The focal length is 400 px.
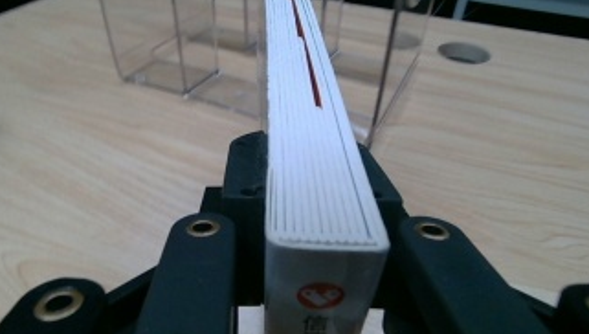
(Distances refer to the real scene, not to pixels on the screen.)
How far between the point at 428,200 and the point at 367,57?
0.194 m

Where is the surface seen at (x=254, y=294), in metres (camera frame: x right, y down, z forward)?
(-0.008, 0.026, 0.082)

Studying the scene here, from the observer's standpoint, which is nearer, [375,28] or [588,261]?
[588,261]

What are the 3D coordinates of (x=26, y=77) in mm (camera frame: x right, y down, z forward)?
(-259, -86, 362)

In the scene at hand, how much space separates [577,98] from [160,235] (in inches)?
13.84

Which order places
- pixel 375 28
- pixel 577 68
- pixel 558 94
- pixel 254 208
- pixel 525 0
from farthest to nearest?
pixel 525 0
pixel 375 28
pixel 577 68
pixel 558 94
pixel 254 208

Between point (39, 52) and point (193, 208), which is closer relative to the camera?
point (193, 208)

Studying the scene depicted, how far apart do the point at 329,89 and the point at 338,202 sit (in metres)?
0.042

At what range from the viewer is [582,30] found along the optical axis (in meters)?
1.727

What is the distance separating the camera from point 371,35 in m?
0.440

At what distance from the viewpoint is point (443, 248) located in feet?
0.230

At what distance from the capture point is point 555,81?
1.221ft

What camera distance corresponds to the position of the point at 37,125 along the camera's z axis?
1.000 ft

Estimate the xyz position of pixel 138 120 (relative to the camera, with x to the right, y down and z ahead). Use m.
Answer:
(-0.127, -0.038, 0.314)

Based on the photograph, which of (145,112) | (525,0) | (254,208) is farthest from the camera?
(525,0)

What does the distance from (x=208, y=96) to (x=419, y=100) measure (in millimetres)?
178

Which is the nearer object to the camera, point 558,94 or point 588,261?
point 588,261

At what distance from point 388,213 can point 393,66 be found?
0.630ft

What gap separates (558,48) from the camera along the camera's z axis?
1.392 ft

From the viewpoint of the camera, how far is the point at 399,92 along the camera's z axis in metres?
0.321

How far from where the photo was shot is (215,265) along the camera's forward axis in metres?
0.063

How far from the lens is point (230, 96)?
1.102ft
